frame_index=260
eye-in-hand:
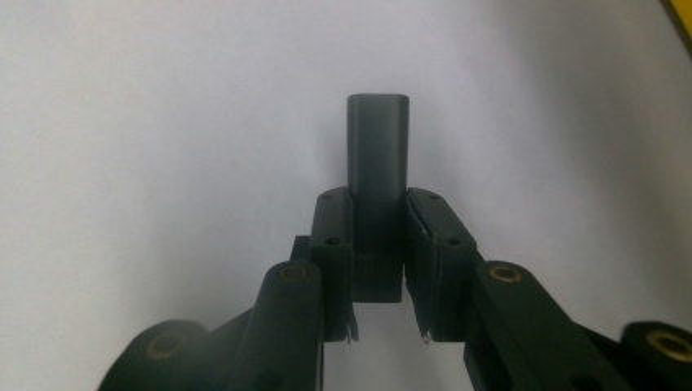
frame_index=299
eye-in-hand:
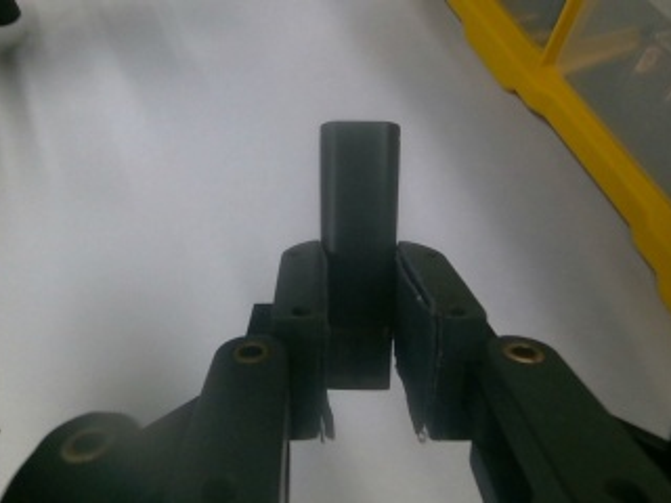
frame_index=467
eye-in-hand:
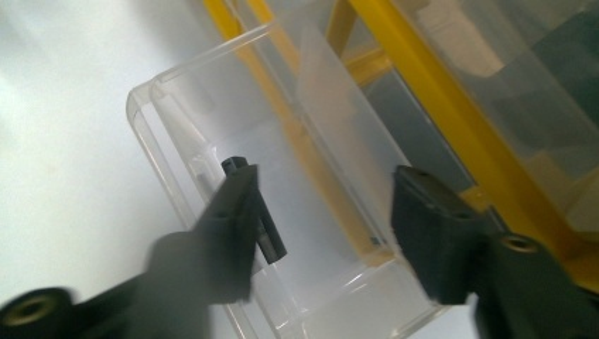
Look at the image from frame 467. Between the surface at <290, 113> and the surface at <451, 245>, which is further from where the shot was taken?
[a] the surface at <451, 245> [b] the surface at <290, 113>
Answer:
[b] the surface at <290, 113>
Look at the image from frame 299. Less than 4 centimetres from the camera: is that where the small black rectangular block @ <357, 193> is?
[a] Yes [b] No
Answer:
[b] No
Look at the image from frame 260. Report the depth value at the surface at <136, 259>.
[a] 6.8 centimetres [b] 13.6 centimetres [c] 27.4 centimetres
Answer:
[b] 13.6 centimetres
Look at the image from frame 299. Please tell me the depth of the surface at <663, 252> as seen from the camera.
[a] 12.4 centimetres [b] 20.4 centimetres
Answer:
[b] 20.4 centimetres
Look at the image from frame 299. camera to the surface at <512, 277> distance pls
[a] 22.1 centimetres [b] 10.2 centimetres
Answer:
[a] 22.1 centimetres
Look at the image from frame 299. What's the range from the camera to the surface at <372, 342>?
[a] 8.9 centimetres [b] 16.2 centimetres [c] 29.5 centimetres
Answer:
[a] 8.9 centimetres
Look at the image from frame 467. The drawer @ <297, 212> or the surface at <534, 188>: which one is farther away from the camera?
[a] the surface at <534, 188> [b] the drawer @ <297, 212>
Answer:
[b] the drawer @ <297, 212>
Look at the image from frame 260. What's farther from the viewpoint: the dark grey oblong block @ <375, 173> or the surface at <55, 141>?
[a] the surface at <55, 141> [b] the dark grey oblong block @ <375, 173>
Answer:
[a] the surface at <55, 141>
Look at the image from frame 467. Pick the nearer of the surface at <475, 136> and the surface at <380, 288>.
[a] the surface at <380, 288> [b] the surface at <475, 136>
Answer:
[b] the surface at <475, 136>
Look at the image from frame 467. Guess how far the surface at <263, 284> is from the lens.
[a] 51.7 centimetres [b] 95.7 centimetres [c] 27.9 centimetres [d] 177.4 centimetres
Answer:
[c] 27.9 centimetres
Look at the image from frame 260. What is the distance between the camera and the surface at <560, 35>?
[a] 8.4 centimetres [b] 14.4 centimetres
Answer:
[b] 14.4 centimetres
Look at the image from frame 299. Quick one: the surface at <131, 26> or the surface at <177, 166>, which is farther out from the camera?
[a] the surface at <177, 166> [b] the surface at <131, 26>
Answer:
[b] the surface at <131, 26>
